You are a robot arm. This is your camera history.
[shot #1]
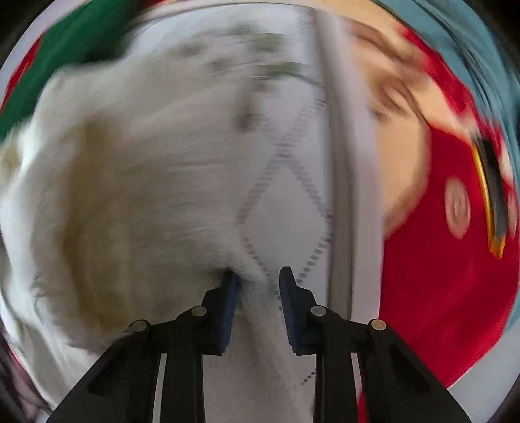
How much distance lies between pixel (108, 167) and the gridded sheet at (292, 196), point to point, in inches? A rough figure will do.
5
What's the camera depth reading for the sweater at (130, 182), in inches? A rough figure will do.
4
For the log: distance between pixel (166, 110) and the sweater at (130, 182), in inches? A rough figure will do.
2
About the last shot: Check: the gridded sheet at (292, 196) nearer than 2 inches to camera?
nope
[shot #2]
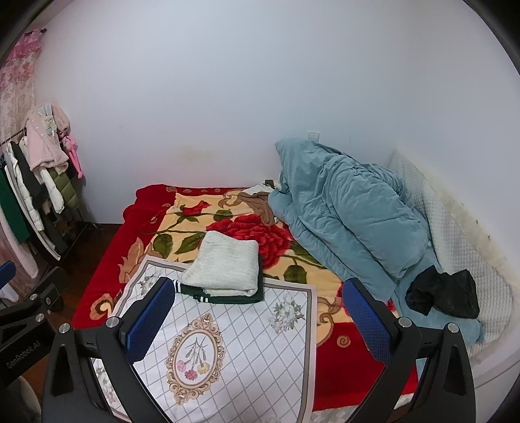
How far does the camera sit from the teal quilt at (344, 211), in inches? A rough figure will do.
36
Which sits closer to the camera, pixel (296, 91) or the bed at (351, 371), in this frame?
bed at (351, 371)
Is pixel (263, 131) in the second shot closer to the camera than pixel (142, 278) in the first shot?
nope
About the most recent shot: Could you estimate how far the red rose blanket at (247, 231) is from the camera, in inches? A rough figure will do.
49
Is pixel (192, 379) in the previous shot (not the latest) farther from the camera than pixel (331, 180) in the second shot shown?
nope
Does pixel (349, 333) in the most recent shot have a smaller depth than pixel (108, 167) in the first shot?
nope
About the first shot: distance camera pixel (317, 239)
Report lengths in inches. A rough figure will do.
5
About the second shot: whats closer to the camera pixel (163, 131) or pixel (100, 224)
pixel (163, 131)
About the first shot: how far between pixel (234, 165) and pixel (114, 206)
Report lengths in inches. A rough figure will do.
3
